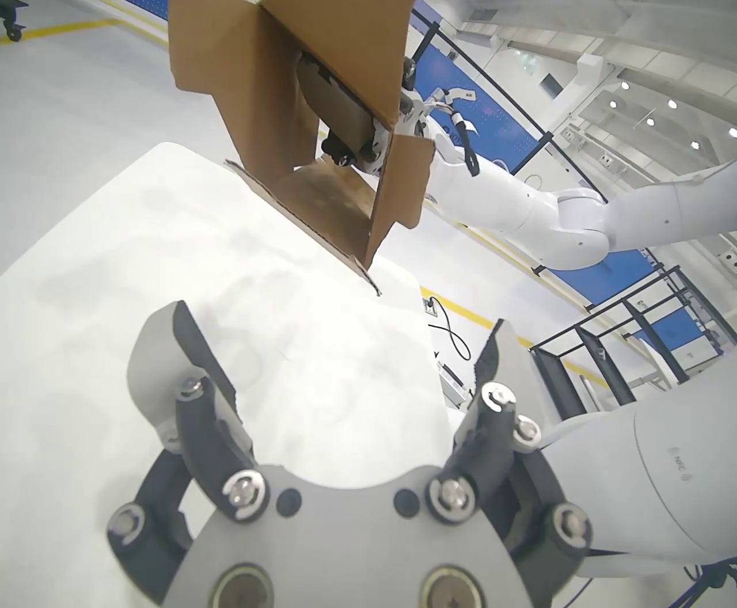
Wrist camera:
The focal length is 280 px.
Q1. How far back from the lens is the point at (312, 26), in millimetres?
A1. 101

Q2. Depth check: which is nearer the camera, the point at (132, 144) or the point at (483, 124)?
A2. point at (132, 144)

Q3. Measure how much further back the point at (623, 569) is relative to the point at (380, 9). Measure in millimetres.
A3. 222

Q4. What distance is the point at (572, 353) from the camera at, in millimetres?
A4. 2566

Q5. The point at (102, 156) — depth, in millimetres?
A5. 1125

